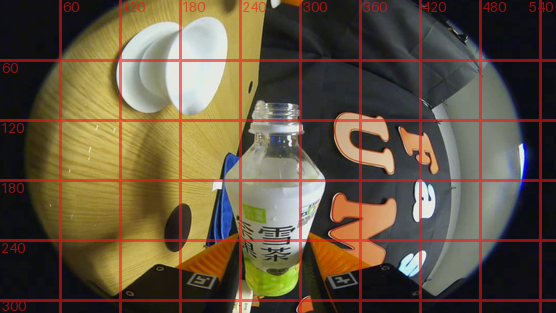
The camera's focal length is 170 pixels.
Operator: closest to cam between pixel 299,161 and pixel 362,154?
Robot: Pixel 299,161
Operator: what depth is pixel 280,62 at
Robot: 74.9 centimeters
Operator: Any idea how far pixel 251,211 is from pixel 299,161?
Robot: 3.6 centimeters
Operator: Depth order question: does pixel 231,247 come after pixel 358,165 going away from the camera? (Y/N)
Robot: N
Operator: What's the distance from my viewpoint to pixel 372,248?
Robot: 48.1 centimeters
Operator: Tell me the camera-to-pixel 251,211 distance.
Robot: 7.5 centimeters
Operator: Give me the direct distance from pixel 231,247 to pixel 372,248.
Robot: 64.3 centimeters
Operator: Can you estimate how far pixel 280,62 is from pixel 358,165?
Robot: 67.7 centimeters
